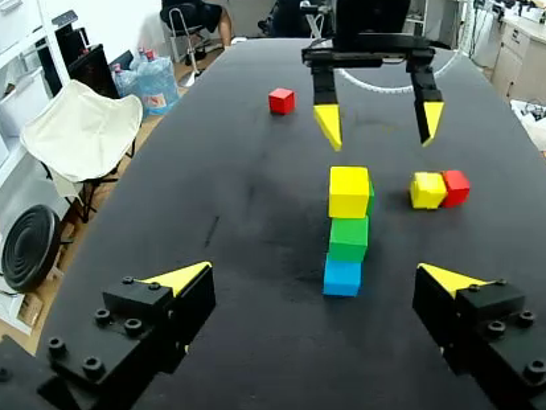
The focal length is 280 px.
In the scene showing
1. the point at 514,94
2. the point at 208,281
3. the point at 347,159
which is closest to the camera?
the point at 208,281

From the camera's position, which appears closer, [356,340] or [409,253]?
[356,340]

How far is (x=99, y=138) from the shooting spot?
3.955ft

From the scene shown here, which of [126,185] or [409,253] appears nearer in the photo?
[409,253]

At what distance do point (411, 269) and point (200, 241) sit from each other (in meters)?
0.222

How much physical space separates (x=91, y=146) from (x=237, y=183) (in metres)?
1.189

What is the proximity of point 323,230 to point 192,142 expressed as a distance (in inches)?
9.85

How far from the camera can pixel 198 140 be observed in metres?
0.415

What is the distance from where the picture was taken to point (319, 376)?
0.199 meters

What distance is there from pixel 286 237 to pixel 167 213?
151mm

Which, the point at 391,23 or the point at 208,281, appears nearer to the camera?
the point at 208,281

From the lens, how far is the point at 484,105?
1.322 ft

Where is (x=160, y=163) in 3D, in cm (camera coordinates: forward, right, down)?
(39.1, -17.0, -5.7)

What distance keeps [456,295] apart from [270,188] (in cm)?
28.0

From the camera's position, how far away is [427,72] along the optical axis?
8.58 inches

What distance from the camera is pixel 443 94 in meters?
0.436

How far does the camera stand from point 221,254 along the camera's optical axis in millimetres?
287

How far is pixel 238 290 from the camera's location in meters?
0.260

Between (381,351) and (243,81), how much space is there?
52.4 cm

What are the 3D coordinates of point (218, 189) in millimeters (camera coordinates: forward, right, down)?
(345, -68, -18)

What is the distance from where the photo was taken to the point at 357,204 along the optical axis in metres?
0.210

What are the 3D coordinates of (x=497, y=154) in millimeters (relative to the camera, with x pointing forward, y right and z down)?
(322, 345, -68)

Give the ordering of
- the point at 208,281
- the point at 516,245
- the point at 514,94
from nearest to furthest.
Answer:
the point at 208,281 → the point at 516,245 → the point at 514,94
